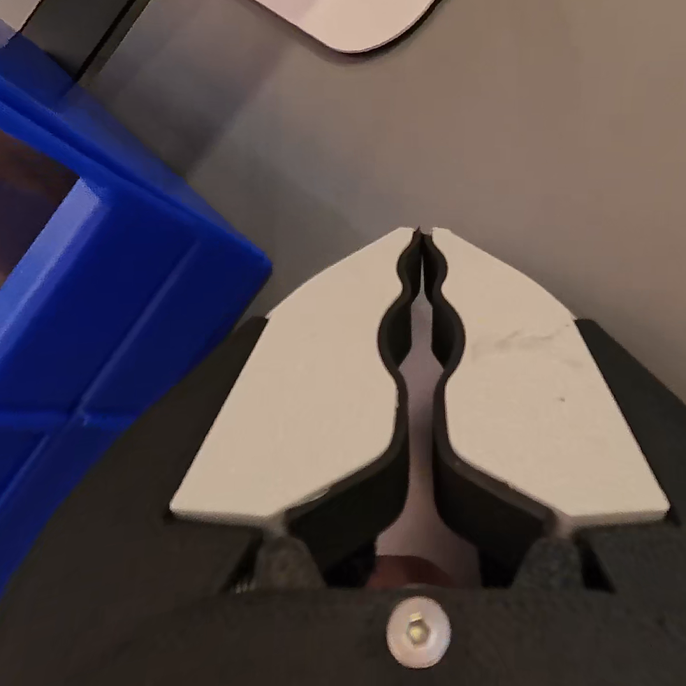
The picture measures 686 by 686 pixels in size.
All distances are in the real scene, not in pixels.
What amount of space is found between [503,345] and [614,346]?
0.063ft

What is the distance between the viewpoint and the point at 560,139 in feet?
0.46

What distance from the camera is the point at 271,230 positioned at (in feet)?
0.65

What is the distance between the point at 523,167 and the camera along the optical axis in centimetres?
14.6

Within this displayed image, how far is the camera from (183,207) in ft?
0.44

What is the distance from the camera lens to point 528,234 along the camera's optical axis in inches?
5.61

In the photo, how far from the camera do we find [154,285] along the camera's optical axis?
14.4 centimetres

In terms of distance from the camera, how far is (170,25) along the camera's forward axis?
26.1 centimetres

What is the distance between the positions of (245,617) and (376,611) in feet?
0.04

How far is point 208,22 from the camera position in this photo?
245 millimetres

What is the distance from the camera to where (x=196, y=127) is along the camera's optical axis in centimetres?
23.4

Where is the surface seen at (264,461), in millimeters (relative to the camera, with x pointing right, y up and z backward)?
(-10, -15, -74)

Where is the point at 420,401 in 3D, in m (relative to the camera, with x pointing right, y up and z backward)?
(0.024, -0.016, -0.154)

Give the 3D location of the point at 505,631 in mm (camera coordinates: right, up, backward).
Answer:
(16, -27, -51)
